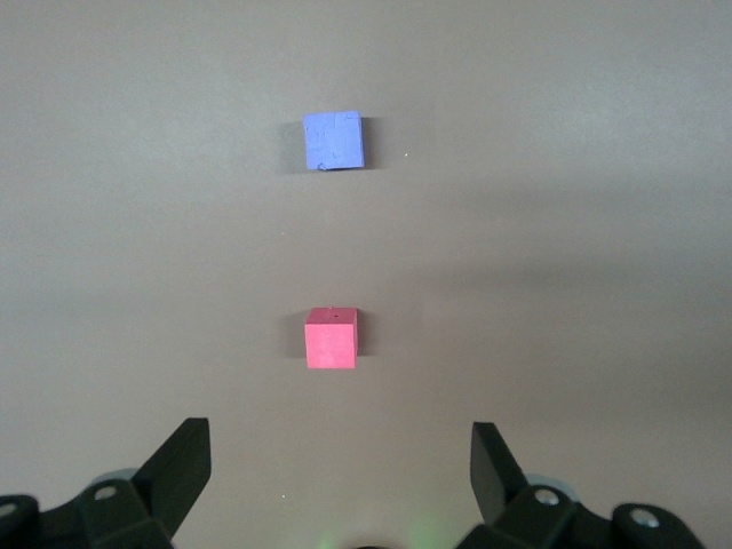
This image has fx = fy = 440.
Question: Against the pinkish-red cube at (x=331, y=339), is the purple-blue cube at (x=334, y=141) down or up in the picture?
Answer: Up

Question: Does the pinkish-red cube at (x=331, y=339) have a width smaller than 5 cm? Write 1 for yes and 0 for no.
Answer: 0

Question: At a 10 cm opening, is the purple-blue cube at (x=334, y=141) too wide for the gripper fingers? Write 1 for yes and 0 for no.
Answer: 0

